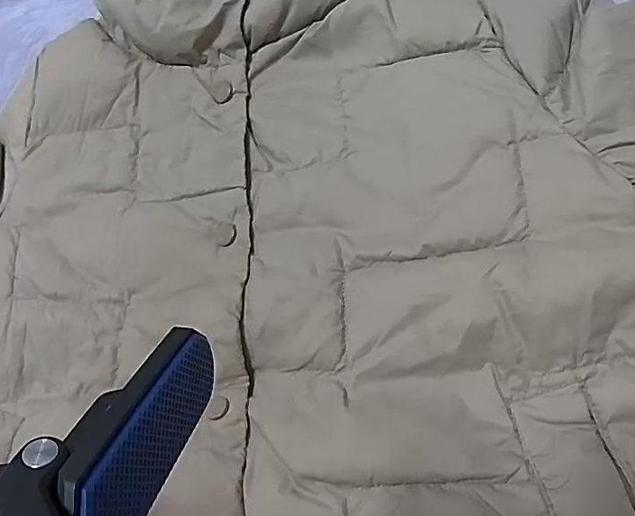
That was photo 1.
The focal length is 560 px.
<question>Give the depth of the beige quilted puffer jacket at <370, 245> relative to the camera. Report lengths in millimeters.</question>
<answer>292 mm</answer>
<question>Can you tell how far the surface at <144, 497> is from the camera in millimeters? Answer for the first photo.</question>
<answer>90 mm</answer>
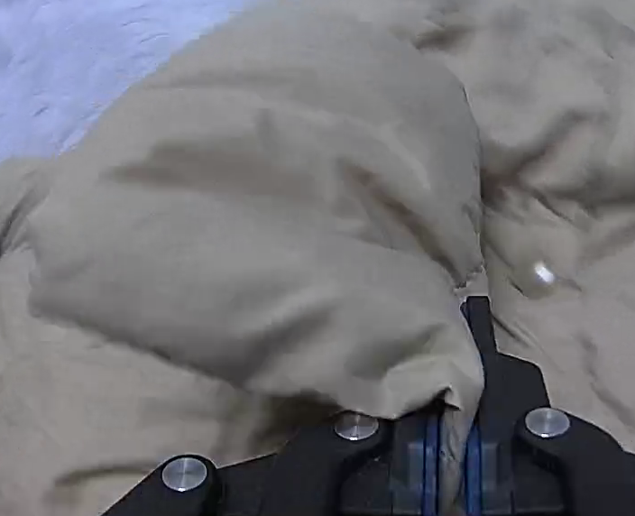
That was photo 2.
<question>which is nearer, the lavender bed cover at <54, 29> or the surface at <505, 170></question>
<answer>the surface at <505, 170></answer>
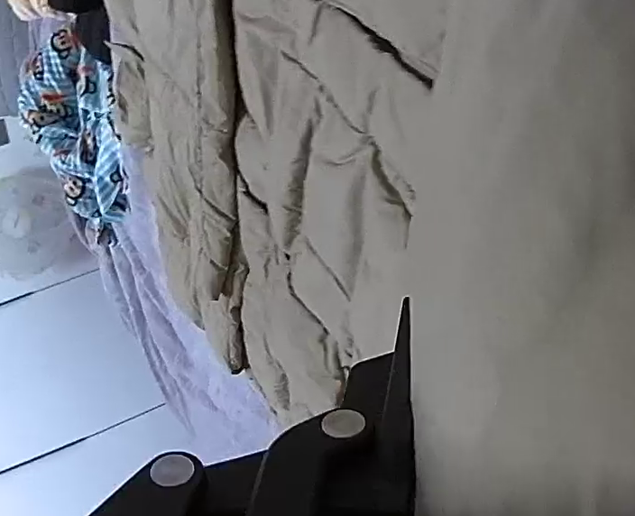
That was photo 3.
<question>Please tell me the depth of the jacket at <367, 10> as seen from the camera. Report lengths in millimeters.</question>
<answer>166 mm</answer>
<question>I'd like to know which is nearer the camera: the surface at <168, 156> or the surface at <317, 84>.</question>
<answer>the surface at <317, 84></answer>
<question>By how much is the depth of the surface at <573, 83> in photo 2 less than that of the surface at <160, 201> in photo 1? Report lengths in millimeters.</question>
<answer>155 mm</answer>
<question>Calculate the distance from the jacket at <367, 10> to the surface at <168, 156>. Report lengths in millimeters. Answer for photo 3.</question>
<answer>310 mm</answer>
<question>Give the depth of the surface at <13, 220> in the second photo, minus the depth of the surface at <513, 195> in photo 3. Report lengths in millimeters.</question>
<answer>165 mm</answer>
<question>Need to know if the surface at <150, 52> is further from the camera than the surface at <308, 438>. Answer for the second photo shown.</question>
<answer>yes</answer>
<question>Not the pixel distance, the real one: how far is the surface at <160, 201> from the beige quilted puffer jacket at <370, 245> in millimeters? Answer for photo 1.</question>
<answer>145 mm</answer>
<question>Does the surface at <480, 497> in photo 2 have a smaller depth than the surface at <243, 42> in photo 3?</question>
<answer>yes</answer>
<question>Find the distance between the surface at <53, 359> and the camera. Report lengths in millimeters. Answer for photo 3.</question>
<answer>2134 mm</answer>
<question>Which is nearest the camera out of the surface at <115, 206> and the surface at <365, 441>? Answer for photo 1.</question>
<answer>the surface at <365, 441></answer>
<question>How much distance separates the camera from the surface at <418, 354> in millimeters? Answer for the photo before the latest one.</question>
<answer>89 mm</answer>
